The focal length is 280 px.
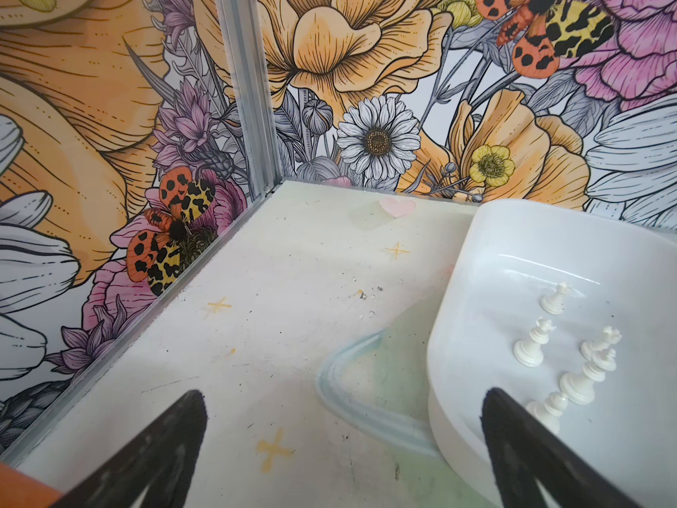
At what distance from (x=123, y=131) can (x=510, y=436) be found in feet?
1.180

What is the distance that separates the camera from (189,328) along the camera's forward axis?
262mm

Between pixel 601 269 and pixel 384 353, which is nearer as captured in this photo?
pixel 384 353

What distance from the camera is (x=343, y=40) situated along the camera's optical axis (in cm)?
37.1

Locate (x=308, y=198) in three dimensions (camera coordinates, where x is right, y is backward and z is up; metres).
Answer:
(-0.045, -0.428, 0.078)

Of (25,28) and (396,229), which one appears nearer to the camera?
(25,28)

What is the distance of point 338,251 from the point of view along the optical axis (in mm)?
335

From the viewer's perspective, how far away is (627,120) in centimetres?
32.5

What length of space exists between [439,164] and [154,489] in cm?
44.5

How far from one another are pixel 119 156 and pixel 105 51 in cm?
8.4

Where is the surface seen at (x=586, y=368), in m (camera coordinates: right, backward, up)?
(0.172, -0.195, -0.074)

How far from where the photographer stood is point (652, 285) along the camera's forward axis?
0.251m

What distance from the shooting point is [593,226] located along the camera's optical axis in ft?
0.873

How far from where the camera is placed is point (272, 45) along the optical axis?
0.402 meters

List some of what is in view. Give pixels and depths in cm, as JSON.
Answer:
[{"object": "white oblong tub", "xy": [498, 229], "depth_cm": 30.7}]

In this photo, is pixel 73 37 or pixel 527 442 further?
pixel 73 37

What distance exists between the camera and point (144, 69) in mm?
285

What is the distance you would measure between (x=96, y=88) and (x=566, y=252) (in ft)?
1.545
